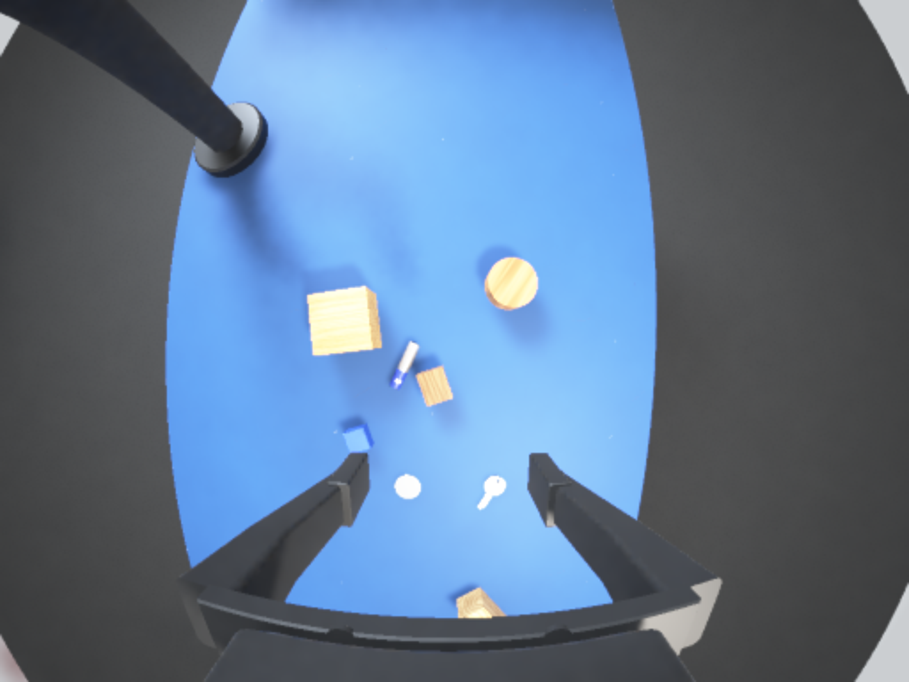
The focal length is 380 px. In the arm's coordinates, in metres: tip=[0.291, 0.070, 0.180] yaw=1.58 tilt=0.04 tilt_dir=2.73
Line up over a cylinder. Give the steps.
Cylinder: pixel (510, 283)
Going straight down, the gripper lands at: (445, 399)
Error right in the picture ≈ 0.055 m
Error up in the picture ≈ 0.102 m
Picture right, in the arm's axes = (cos(yaw), sin(yaw)) = (cos(1.58), sin(1.58)) = (-0.009, 1.000)
Picture up, in the arm's axes = (-sin(yaw), cos(yaw)) = (-1.000, -0.009)
Move = error right × picture right + error up × picture up = 0.055 × (-0.009, 1.000) + 0.102 × (-1.000, -0.009) = (-0.102, 0.054) m
Target = tip + move = (0.291, 0.070) + (-0.102, 0.054) = (0.189, 0.124) m
Length of the move = √((-0.102)² + 0.054²) = 0.115 m
Already lined up (within 0.02 m)? 0.115 ≥ 0.02, so no
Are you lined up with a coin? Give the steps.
Coin: pixel (407, 485)
Going straight down, the gripper lands at: (445, 399)
Error right in the picture ≈ -0.036 m
Error up in the picture ≈ -0.083 m
Picture right, in the arm's axes = (cos(yaw), sin(yaw)) = (cos(1.58), sin(1.58)) = (-0.009, 1.000)
Picture up, in the arm's axes = (-sin(yaw), cos(yaw)) = (-1.000, -0.009)
Move = error right × picture right + error up × picture up = -0.036 × (-0.009, 1.000) + (-0.083) × (-1.000, -0.009) = (0.083, -0.035) m
Target = tip + move = (0.291, 0.070) + (0.083, -0.035) = (0.374, 0.035) m
Length of the move = √(0.083² + (-0.035)²) = 0.090 m
Lined up (within 0.02 m)? 0.090 ≥ 0.02, so no
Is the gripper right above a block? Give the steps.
Block: pixel (434, 386)
Going straight down, the gripper lands at: (445, 399)
Error right in the picture ≈ -0.010 m
Error up in the picture ≈ 0.015 m
Picture right, in the arm's axes = (cos(yaw), sin(yaw)) = (cos(1.58), sin(1.58)) = (-0.009, 1.000)
Picture up, in the arm's axes = (-sin(yaw), cos(yaw)) = (-1.000, -0.009)
Move = error right × picture right + error up × picture up = -0.010 × (-0.009, 1.000) + 0.015 × (-1.000, -0.009) = (-0.015, -0.010) m
Target = tip + move = (0.291, 0.070) + (-0.015, -0.010) = (0.276, 0.060) m
Length of the move = √((-0.015)² + (-0.010)²) = 0.018 m
Lined up (within 0.02 m)? 0.018 < 0.02, so yes
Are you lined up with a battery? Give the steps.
Battery: pixel (405, 364)
Going straight down, the gripper lands at: (445, 399)
Error right in the picture ≈ -0.035 m
Error up in the picture ≈ 0.032 m
Picture right, in the arm's axes = (cos(yaw), sin(yaw)) = (cos(1.58), sin(1.58)) = (-0.009, 1.000)
Picture up, in the arm's axes = (-sin(yaw), cos(yaw)) = (-1.000, -0.009)
Move = error right × picture right + error up × picture up = -0.035 × (-0.009, 1.000) + 0.032 × (-1.000, -0.009) = (-0.032, -0.035) m
Target = tip + move = (0.291, 0.070) + (-0.032, -0.035) = (0.259, 0.035) m
Length of the move = √((-0.032)² + (-0.035)²) = 0.047 m
Lined up (within 0.02 m)? 0.047 ≥ 0.02, so no
